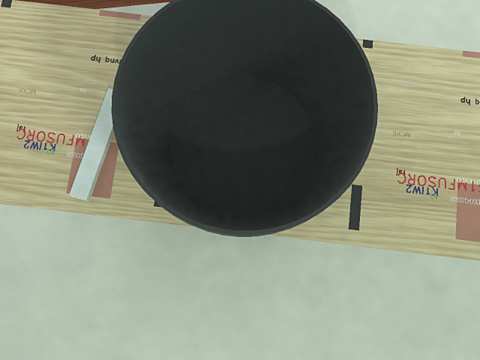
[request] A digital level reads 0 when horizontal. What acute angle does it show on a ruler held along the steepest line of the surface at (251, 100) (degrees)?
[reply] about 0°
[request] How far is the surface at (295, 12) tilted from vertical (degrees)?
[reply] about 4°
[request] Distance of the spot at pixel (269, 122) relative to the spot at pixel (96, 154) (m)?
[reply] about 0.181 metres
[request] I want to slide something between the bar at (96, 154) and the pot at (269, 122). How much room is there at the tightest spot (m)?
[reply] about 0.049 metres
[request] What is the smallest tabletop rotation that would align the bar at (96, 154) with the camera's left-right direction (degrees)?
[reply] about 73°
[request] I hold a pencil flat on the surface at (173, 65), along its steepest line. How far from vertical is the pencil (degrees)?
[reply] about 15°
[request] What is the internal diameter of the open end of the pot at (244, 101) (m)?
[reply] about 0.206 metres
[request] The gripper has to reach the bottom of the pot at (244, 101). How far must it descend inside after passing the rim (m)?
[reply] about 0.130 metres
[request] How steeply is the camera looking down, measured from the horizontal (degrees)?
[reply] about 79°
